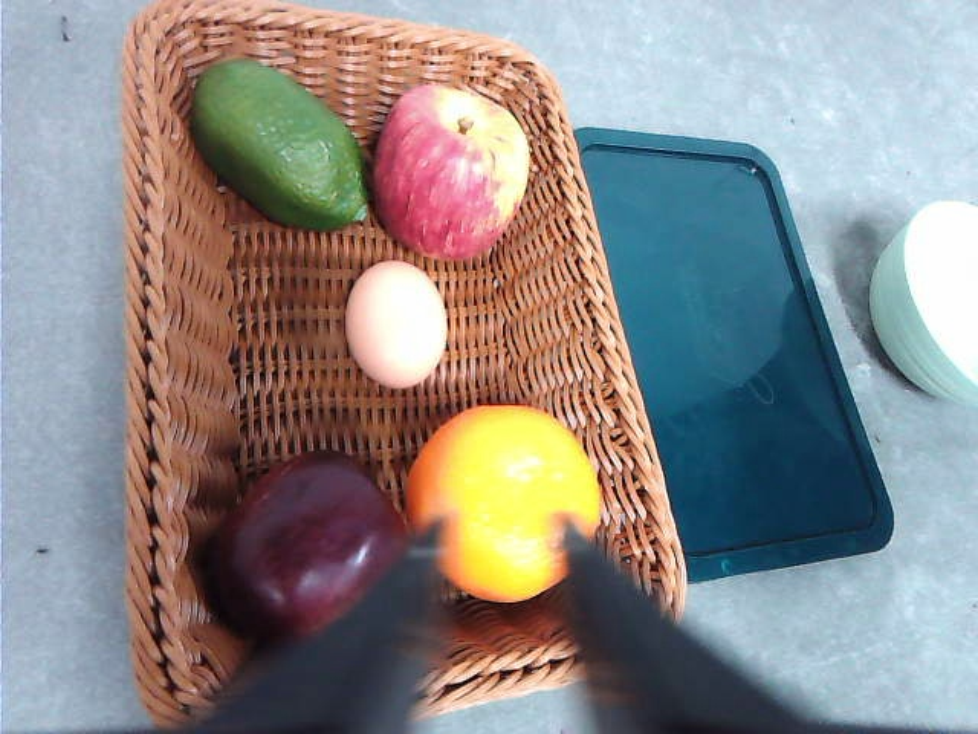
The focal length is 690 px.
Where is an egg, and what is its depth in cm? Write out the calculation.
Position in the image: (396, 324)
Edges: (396, 260), (396, 387)
Size in the image = 387 - 260 = 127 px
Physical size ≈ 5.6 cm
Depth = focal length * physical size / size in the image = 690 * 5.6 / 127 = 30.4 cm
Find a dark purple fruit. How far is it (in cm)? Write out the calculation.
Position in the image: (303, 543)
Edges: (222, 623), (367, 478)
Size in the image = sqrt((367 - 222)^2 + (623 - 478)^2) = 205 px
Physical size ≈ 6.8 cm
Depth = focal length * physical size / size in the image = 690 * 6.8 / 205 = 22.9 cm
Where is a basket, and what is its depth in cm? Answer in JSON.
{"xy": [168, 381], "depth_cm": 23.9}
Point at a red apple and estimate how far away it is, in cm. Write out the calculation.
Position in the image: (451, 168)
Edges: (420, 252), (477, 95)
Size in the image = sqrt((477 - 420)^2 + (252 - 95)^2) = 167 px
Physical size ≈ 7.6 cm
Depth = focal length * physical size / size in the image = 690 * 7.6 / 167 = 31.4 cm
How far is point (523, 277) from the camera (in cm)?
34.9
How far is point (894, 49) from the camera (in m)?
0.598
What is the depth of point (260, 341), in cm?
30.7
